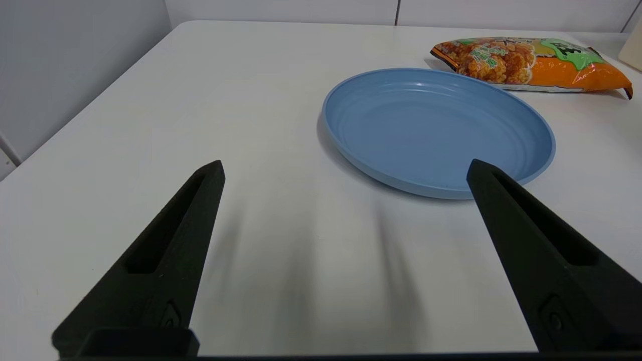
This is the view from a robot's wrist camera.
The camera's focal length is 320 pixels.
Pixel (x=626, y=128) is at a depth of 12.8 inches.
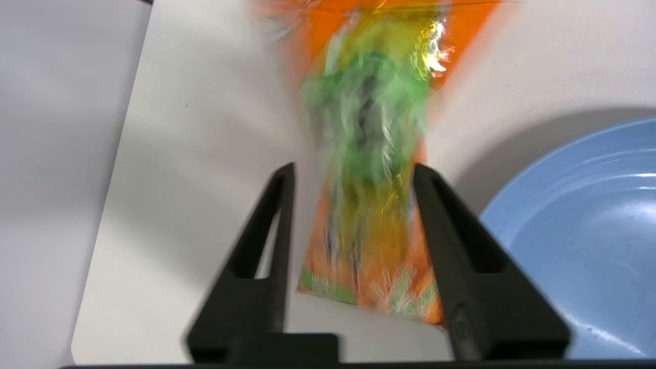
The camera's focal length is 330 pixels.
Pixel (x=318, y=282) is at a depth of 9.6 inches.
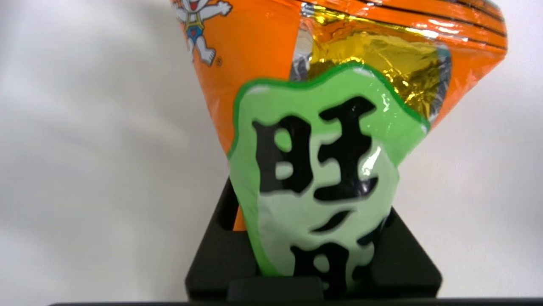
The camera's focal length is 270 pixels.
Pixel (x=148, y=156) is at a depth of 6.9 inches.
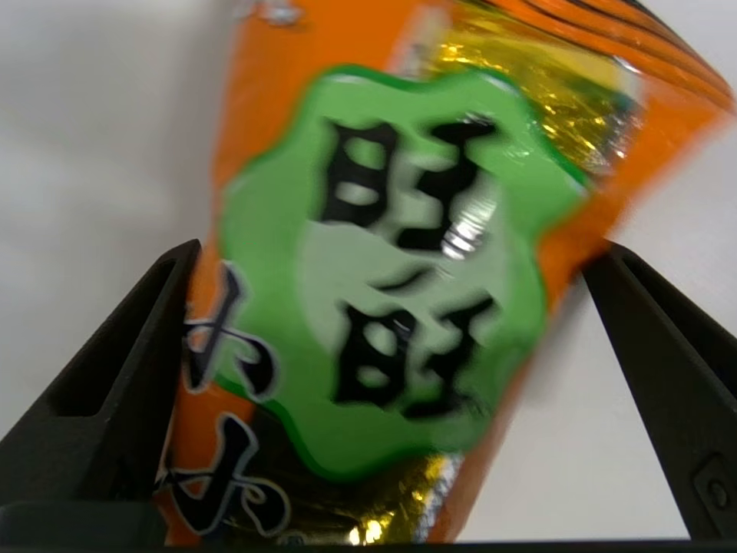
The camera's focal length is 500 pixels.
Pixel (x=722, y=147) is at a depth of 4.2 inches.
